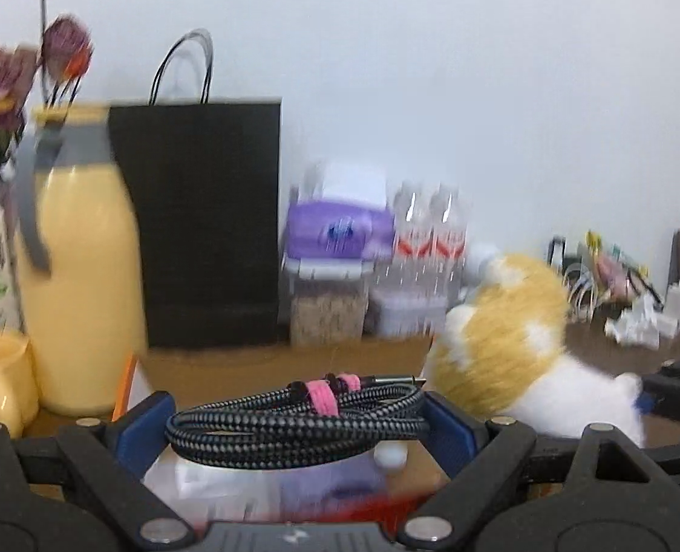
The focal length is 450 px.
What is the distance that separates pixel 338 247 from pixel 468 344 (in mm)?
385

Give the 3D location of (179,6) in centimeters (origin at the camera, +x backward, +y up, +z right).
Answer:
(-54.6, 39.8, -22.4)

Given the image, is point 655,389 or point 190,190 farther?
point 190,190

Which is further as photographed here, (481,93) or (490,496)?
(481,93)

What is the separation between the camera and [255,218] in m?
0.553

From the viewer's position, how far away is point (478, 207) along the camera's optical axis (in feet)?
2.535

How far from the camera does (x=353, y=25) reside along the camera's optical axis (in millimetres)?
628

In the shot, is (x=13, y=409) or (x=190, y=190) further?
(x=190, y=190)

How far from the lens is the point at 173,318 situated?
1.822ft

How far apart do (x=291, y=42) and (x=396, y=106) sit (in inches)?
7.58

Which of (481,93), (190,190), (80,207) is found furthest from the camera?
(481,93)

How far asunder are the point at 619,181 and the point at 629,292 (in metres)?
0.263

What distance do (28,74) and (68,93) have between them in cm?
6.4

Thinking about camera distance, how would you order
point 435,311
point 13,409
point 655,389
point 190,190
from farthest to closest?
point 435,311 > point 190,190 > point 13,409 > point 655,389

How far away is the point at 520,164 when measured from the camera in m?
0.778

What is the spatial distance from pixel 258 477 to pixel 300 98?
0.543m

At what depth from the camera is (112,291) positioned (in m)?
0.407

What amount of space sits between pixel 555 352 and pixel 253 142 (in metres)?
0.442

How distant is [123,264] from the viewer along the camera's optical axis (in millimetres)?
415

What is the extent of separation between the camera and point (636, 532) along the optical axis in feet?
0.166

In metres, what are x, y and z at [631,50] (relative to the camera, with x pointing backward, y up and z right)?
(-0.800, 0.526, 0.698)

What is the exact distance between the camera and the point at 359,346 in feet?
1.545

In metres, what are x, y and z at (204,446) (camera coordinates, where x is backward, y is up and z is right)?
(-0.115, -0.047, -0.037)
